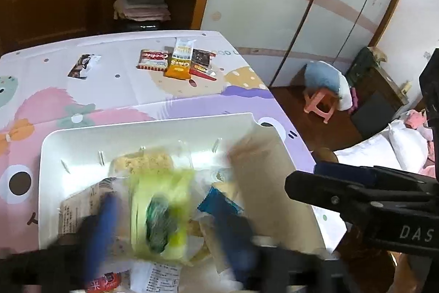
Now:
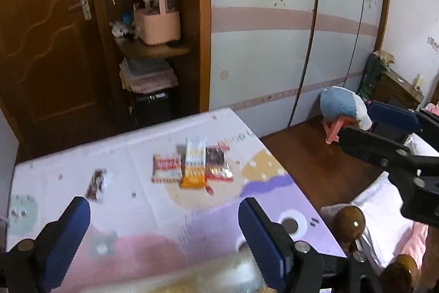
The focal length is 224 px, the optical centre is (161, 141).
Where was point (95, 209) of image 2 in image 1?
[77, 84]
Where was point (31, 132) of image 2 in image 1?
hidden
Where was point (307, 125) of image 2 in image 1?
[288, 91]
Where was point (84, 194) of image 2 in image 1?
[67, 73]
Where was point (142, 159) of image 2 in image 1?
[129, 51]
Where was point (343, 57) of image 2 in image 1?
[335, 38]
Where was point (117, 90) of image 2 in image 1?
[108, 20]
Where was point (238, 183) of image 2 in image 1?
[221, 84]
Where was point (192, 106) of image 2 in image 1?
hidden
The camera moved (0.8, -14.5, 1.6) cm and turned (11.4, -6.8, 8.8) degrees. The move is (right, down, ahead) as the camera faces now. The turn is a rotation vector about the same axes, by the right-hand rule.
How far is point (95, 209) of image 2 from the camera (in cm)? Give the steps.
Same point in image 1: (77, 84)
Lens distortion: too large to triangulate
Depth ≈ 43.4 cm
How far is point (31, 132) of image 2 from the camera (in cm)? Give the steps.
Same point in image 1: hidden, so can't triangulate
Depth ≈ 155.0 cm
